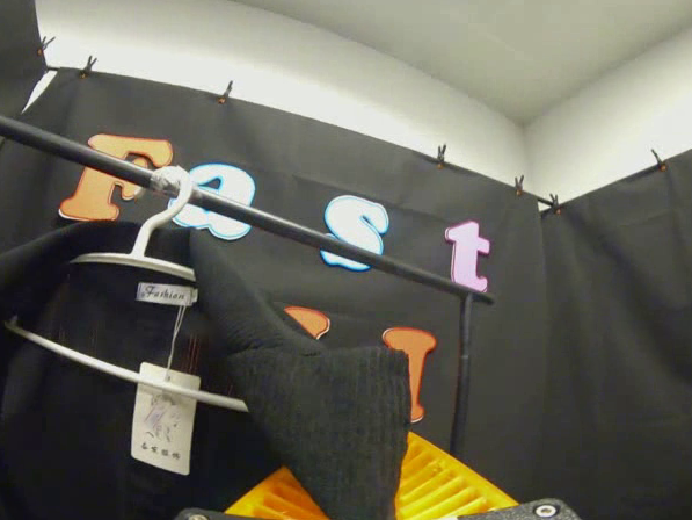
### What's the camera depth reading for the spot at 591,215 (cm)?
Approximately 126.8 cm

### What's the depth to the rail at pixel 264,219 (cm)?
Approximately 36.7 cm

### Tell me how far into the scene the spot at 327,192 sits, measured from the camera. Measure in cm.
Approximately 114.5 cm

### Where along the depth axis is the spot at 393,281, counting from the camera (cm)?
Approximately 112.7 cm

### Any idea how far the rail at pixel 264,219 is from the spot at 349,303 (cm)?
Approximately 72.7 cm

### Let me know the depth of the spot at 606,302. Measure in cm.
Approximately 108.8 cm

